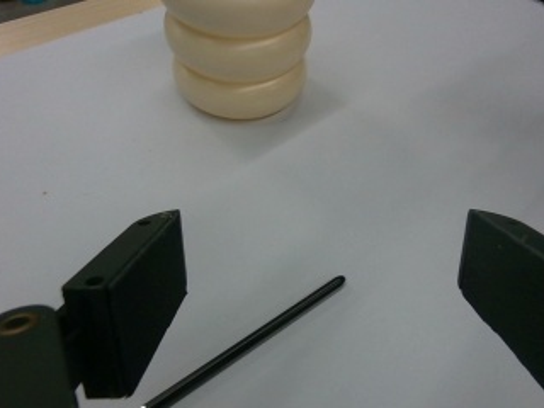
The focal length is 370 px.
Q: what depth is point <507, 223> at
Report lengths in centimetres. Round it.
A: 8 cm.
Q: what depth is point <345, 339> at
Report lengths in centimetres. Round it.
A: 18 cm.
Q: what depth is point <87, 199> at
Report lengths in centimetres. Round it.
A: 23 cm.
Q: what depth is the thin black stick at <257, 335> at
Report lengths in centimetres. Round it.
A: 18 cm.
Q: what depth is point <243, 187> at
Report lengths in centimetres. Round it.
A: 24 cm.
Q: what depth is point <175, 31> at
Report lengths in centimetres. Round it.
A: 24 cm.
